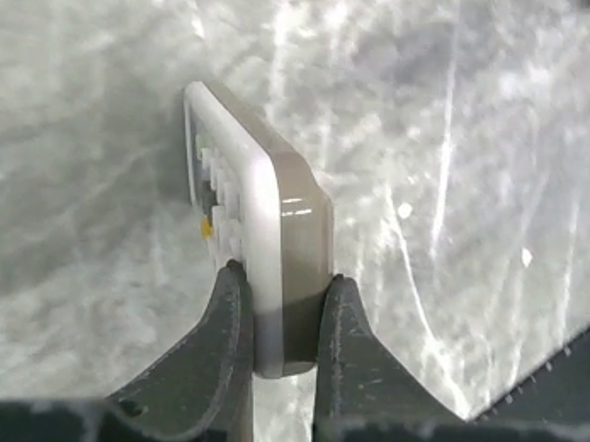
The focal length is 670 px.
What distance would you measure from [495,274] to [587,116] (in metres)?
0.125

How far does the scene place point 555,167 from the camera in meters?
0.393

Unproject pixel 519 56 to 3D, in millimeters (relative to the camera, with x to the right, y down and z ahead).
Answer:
(125, -91, 362)

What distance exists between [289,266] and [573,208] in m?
0.333

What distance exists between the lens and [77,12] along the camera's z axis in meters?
0.224

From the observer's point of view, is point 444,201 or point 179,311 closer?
point 179,311

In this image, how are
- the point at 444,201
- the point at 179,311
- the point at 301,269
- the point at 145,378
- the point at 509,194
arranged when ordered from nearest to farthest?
the point at 145,378
the point at 301,269
the point at 179,311
the point at 444,201
the point at 509,194

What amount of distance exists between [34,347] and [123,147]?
7.5cm

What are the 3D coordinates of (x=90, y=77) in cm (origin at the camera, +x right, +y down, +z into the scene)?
(-6.9, -4.9, 22.9)

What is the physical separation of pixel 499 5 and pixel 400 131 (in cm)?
9.9

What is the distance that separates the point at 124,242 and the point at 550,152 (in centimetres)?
26.3

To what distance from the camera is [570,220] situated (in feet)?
1.343

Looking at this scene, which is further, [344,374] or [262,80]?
[262,80]

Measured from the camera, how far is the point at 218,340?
103 millimetres

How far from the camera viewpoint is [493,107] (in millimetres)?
354

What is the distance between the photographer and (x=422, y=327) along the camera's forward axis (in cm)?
34.0

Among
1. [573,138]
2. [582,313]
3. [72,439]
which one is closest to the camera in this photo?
[72,439]

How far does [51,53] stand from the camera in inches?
8.69

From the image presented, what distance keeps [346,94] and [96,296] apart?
0.136 metres

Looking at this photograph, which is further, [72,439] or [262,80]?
[262,80]

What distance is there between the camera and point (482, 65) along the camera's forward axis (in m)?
0.345

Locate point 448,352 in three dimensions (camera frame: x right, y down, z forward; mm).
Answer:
(82, 71, 354)

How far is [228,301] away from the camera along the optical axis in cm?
12.0
